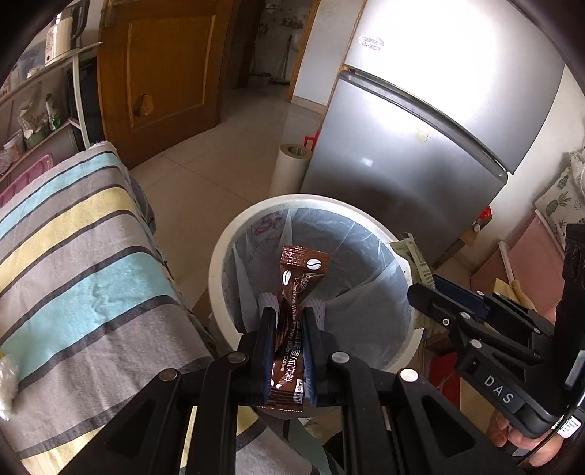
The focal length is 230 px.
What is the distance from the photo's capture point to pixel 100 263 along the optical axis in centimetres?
13.0

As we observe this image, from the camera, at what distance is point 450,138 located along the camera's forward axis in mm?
351

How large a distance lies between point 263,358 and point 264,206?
0.687 ft

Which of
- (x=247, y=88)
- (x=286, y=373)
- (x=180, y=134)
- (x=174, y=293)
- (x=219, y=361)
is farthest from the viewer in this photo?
(x=247, y=88)

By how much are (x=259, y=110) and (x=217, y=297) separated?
2012 mm

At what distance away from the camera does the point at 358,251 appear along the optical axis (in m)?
0.33

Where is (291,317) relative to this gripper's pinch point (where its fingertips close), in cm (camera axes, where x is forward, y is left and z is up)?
(-1.9, -0.1, 0.3)

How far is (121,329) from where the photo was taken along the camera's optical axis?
0.11m

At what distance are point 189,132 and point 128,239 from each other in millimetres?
1332

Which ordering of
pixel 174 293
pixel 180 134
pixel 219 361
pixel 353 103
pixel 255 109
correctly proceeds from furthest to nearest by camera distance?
1. pixel 255 109
2. pixel 180 134
3. pixel 353 103
4. pixel 174 293
5. pixel 219 361

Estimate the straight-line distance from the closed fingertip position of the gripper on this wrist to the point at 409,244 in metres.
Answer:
0.10

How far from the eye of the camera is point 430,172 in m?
0.43

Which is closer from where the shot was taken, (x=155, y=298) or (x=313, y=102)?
(x=155, y=298)

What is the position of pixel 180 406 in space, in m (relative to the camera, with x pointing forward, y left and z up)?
(0.057, 0.037, -0.051)

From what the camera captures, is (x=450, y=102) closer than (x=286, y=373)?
No

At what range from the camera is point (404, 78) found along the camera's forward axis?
1.060 feet

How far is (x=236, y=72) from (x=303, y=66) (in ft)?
2.75

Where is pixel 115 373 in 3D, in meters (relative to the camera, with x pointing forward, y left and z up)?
(0.093, 0.108, -0.073)

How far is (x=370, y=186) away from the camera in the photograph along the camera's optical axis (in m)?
0.55

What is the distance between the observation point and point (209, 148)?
1146mm

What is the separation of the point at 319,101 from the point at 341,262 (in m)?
2.24

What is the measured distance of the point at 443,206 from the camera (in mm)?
461

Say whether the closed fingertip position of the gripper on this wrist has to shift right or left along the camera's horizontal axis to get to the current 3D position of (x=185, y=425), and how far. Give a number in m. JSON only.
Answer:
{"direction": "left", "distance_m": 0.035}

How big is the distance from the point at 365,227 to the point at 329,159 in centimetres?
34.2

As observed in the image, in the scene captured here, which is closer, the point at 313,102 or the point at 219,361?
the point at 219,361

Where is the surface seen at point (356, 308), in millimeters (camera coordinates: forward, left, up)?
(327, -101, -81)

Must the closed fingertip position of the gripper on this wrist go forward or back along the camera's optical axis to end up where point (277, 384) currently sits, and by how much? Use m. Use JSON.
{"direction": "back", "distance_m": 0.034}
